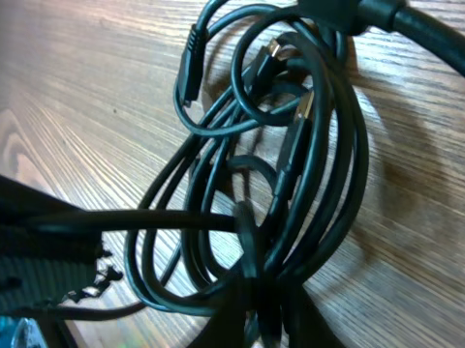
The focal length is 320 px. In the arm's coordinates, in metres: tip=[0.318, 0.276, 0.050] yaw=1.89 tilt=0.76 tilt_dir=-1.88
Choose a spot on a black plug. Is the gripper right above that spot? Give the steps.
Black plug: pixel (193, 54)
Going straight down, the gripper lands at: (268, 288)
Error right in the picture: about -0.084 m
Error up in the picture: about 0.100 m
Picture right, in the arm's axes = (cos(yaw), sin(yaw)) = (cos(1.89), sin(1.89)) = (-0.314, 0.949)
Picture up, in the arm's axes = (-sin(yaw), cos(yaw)) = (-0.949, -0.314)
Move = error right * picture right + error up * picture up = -0.084 * (-0.314, 0.949) + 0.100 * (-0.949, -0.314) = (-0.069, -0.111) m
Goal = tip + move = (0.318, 0.276) + (-0.069, -0.111) = (0.249, 0.165) m
Distance to move = sqrt((-0.069)^2 + (-0.111)^2) = 0.131 m
Lined up (within 0.02 m)? 0.131 >= 0.02, so no
